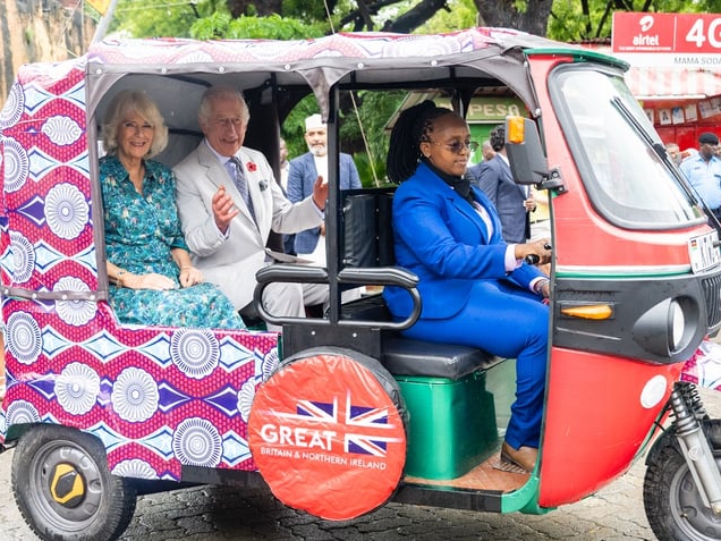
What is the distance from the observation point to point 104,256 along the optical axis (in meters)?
4.59

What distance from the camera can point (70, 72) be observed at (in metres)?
4.49

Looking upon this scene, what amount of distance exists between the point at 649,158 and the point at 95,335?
249 cm

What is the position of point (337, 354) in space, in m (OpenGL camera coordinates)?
(-0.09, -0.33, -4.05)

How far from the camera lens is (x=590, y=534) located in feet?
15.9

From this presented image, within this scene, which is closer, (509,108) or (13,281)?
(13,281)

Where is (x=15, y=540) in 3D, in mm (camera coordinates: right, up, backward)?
(-1653, -1294, -5025)

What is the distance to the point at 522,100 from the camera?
3.94 m

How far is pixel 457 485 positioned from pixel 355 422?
492 mm

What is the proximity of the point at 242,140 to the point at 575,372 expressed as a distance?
2319mm

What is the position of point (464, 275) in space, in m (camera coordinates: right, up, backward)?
(0.42, -0.02, -4.19)

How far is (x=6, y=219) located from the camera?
4749 mm

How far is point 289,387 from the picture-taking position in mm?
4091

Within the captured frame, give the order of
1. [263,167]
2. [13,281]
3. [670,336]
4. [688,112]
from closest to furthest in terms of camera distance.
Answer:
[670,336] < [13,281] < [263,167] < [688,112]

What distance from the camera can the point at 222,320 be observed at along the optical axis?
4728 millimetres

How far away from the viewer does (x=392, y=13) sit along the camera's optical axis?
28926mm

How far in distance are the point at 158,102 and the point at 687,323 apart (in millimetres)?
2964

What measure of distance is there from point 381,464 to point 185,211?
1.82 m

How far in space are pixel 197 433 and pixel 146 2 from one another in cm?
3100

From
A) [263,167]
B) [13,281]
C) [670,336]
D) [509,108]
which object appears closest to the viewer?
[670,336]

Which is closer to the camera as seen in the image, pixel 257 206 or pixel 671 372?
pixel 671 372

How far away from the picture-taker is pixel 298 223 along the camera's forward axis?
5622 millimetres

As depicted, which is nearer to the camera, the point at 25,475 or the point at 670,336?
the point at 670,336
